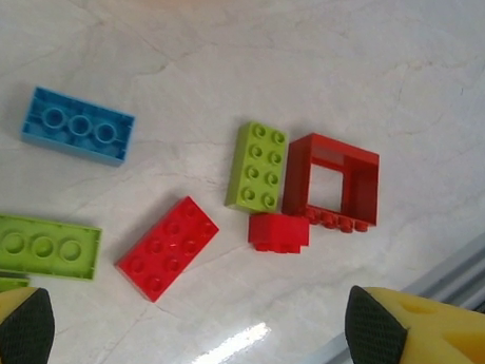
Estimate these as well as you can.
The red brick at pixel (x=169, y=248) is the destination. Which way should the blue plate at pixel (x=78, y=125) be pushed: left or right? right
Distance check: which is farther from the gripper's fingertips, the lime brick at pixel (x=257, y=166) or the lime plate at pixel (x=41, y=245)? lime brick
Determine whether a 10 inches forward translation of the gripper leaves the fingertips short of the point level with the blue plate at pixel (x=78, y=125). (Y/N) N
